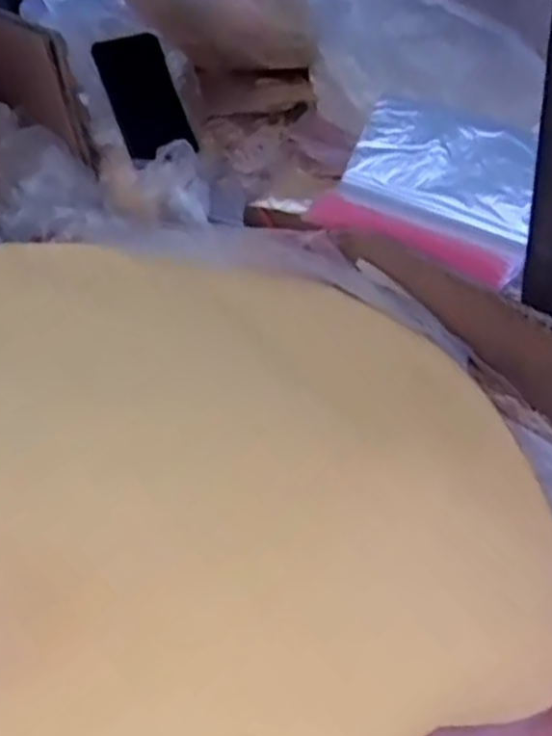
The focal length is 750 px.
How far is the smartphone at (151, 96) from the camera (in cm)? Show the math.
Opposite edges: (108, 40), (153, 159)
Real span across the view ≈ 14.9 cm
Span in the image = sqrt((153 - 108)^2 + (159 - 40)^2) = 127 px
Depth = focal length * real span / span in the image = 750 * 14.9 / 127 = 88.0 cm
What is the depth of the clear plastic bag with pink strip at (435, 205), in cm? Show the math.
Opposite edges: (315, 199), (520, 273)
Real span across the view ≈ 20.4 cm
Span in the image = sqrt((520 - 315)^2 + (273 - 199)^2) = 218 px
Depth = focal length * real span / span in the image = 750 * 20.4 / 218 = 70.2 cm
